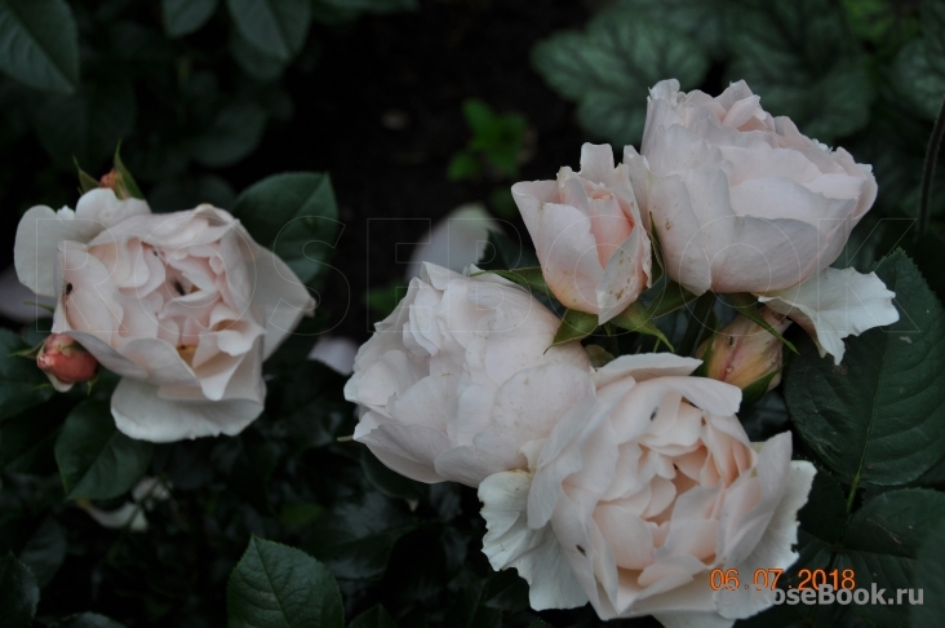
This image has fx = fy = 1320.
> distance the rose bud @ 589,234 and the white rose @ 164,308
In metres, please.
0.164 m.
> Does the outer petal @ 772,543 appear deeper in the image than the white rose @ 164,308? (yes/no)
No.
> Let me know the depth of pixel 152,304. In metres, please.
0.449 m.
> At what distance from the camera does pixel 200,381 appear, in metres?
0.447 m.
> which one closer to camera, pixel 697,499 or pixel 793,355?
Pixel 697,499.
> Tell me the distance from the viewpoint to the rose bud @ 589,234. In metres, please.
0.365 m.
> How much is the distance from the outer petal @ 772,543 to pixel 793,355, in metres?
0.075 m.
